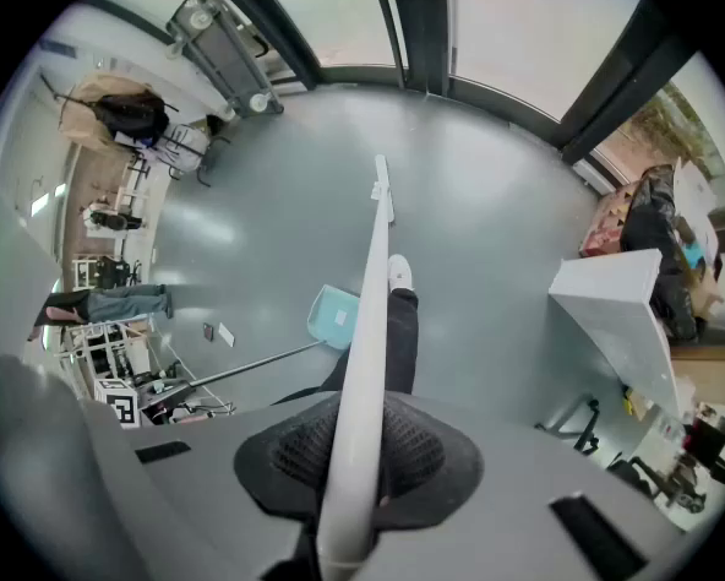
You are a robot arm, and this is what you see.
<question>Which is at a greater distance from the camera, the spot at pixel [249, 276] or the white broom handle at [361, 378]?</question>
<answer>the spot at pixel [249, 276]</answer>
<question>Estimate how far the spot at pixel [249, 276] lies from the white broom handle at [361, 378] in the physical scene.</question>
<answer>131 cm</answer>
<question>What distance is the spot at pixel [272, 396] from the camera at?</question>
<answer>113 cm</answer>
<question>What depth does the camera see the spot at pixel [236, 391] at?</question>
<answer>126 cm</answer>
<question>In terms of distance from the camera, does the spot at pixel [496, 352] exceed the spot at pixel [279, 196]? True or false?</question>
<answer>false</answer>
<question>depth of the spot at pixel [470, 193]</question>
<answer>75 cm</answer>
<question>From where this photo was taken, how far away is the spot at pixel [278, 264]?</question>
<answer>107 cm</answer>
